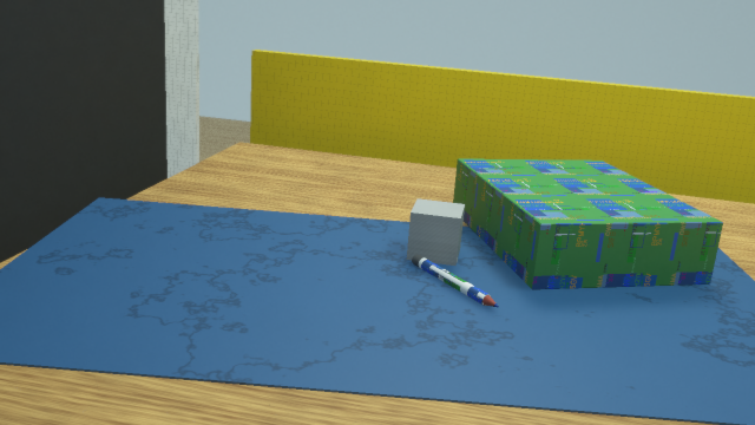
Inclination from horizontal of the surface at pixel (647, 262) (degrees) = 90
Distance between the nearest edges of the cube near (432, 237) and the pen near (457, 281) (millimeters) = 6
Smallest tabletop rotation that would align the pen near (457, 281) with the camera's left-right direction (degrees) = 57
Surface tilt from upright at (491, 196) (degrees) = 0
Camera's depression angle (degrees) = 18
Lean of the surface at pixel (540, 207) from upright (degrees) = 90
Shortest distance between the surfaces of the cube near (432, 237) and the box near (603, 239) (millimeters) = 32
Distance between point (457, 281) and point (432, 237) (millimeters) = 69
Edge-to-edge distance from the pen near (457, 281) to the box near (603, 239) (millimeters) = 56
